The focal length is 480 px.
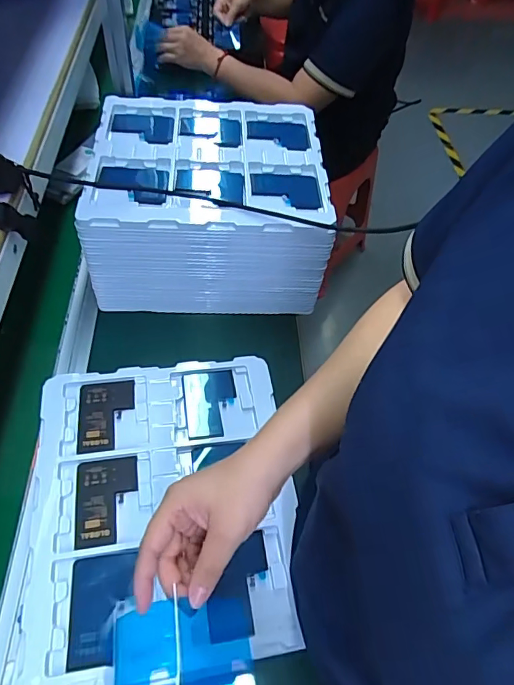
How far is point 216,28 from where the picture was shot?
1.107 metres

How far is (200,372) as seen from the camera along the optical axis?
2.018 ft

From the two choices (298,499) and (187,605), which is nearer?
(187,605)

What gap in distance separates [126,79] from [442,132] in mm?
1722

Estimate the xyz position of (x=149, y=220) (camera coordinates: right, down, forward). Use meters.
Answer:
(-0.130, -0.147, 0.561)

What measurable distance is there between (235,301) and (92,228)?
0.728ft

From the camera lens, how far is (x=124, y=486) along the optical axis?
0.532 meters

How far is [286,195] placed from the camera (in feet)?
2.009

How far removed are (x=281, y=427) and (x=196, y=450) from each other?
0.208 metres

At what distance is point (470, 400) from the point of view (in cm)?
21.1

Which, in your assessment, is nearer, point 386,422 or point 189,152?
point 386,422

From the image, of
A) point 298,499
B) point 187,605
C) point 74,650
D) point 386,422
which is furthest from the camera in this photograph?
point 298,499

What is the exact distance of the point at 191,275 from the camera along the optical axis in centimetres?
63.7

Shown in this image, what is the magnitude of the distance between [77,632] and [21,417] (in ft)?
0.904

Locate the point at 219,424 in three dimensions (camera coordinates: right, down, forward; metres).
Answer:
(-0.047, 0.099, 0.585)

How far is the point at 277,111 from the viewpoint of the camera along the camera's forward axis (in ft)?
2.329

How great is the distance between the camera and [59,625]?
45.5cm

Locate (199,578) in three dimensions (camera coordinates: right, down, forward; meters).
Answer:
(-0.041, 0.168, 0.351)

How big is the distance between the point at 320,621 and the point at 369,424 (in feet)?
0.492

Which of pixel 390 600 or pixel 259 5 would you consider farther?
pixel 259 5

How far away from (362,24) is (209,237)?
2.104 ft

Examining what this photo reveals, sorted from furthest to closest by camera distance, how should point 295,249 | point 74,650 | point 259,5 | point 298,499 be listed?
point 259,5
point 295,249
point 298,499
point 74,650

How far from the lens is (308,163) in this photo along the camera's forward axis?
25.66 inches
